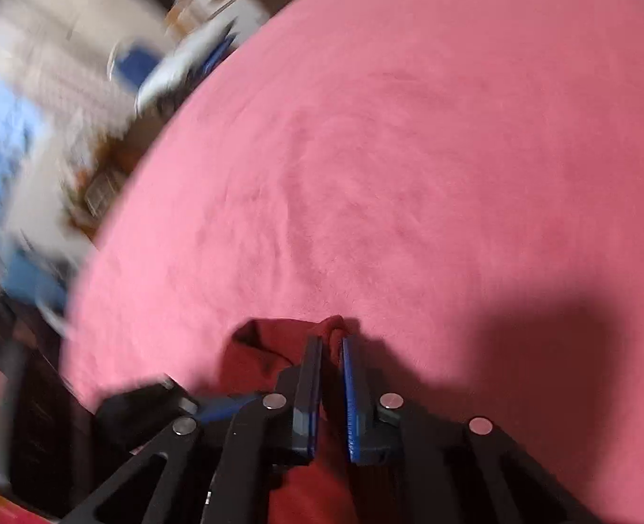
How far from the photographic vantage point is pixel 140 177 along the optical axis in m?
0.49

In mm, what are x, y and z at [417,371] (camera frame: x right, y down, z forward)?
(37, 42, 101)

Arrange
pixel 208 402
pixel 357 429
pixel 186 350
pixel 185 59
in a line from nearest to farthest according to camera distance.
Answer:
1. pixel 357 429
2. pixel 208 402
3. pixel 186 350
4. pixel 185 59

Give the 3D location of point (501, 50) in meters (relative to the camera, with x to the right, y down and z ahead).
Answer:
(0.124, -0.149, 0.131)

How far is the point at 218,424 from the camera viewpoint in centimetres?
6.9

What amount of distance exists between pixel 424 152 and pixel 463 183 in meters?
0.03

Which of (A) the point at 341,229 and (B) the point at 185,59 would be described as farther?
(B) the point at 185,59

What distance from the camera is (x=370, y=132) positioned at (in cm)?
16.3

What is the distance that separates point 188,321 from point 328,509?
0.16 metres

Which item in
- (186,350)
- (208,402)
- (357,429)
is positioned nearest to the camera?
(357,429)

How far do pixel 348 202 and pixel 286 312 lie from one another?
0.07 m

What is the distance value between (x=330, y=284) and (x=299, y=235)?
3.9cm

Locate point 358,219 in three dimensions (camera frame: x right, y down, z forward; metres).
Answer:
(0.018, -0.021, 0.143)

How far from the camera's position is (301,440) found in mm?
64

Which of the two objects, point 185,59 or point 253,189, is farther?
point 185,59

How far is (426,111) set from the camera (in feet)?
0.48

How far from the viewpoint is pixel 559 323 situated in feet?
0.25

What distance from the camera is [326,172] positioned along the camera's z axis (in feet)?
0.56

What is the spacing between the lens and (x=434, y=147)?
0.13m

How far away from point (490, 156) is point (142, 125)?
5.547 ft

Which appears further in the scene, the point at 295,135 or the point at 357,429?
the point at 295,135

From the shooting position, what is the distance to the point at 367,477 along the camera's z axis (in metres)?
0.09
